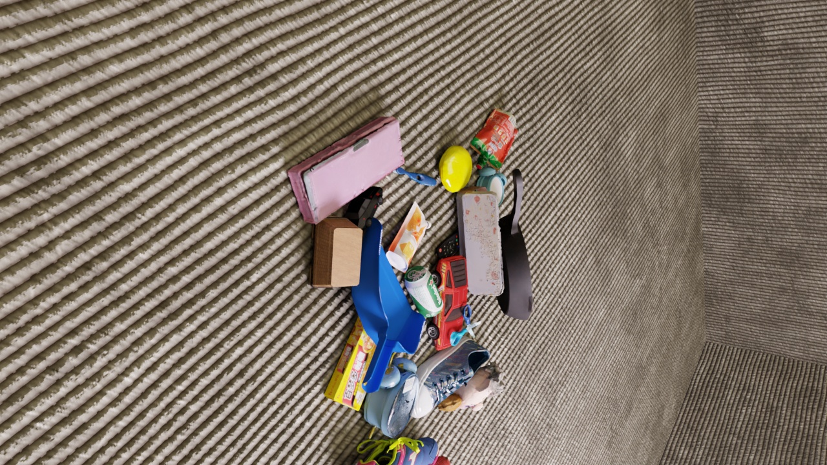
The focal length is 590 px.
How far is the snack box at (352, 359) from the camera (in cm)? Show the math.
Edge pixels: (360, 319), (326, 397)
Real size: about 14.6 cm
Apparent size = sqrt((360 - 326)^2 + (397 - 319)^2) = 85 px
Distance from the camera = focal length * real size / apparent size = 590 * 14.6 / 85 = 101.3 cm
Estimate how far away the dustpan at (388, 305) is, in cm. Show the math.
Edge pixels: (371, 219), (388, 366)
Real size: about 24.3 cm
Apparent size = sqrt((388 - 371)^2 + (366 - 219)^2) = 148 px
Distance from the camera = focal length * real size / apparent size = 590 * 24.3 / 148 = 96.9 cm
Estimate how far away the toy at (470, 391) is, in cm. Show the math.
Edge pixels: (443, 411), (496, 365)
Real size: about 15.0 cm
Apparent size = sqrt((496 - 443)^2 + (411 - 365)^2) = 70 px
Distance from the camera = focal length * real size / apparent size = 590 * 15.0 / 70 = 126.4 cm
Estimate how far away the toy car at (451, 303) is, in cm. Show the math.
Edge pixels: (455, 255), (444, 348)
Real size: about 19.0 cm
Apparent size = sqrt((455 - 444)^2 + (348 - 255)^2) = 94 px
Distance from the camera = focal length * real size / apparent size = 590 * 19.0 / 94 = 119.3 cm
